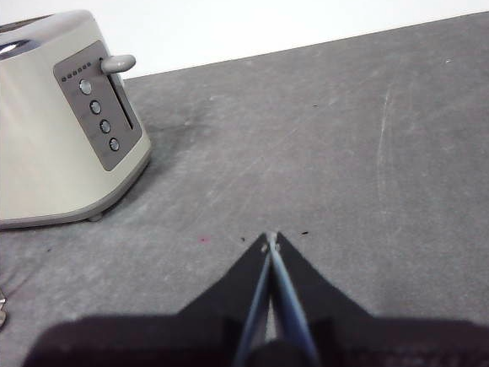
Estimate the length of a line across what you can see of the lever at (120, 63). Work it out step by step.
Physical size ~ 3.2 cm
Endpoints: (100, 66), (135, 62)
Size in pixels = sqrt((135 - 100)**2 + (66 - 62)**2) = 35 px
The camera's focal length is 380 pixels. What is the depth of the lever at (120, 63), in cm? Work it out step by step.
Distance = focal length * physical size / size in pixels = 380 * 3.2 / 35 = 34.7 cm
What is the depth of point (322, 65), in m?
0.623
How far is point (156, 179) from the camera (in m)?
0.427
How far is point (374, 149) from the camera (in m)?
0.382
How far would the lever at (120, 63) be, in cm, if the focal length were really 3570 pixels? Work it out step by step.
Distance = focal length * physical size / size in pixels = 3570 * 3.2 / 35 = 326.4 cm
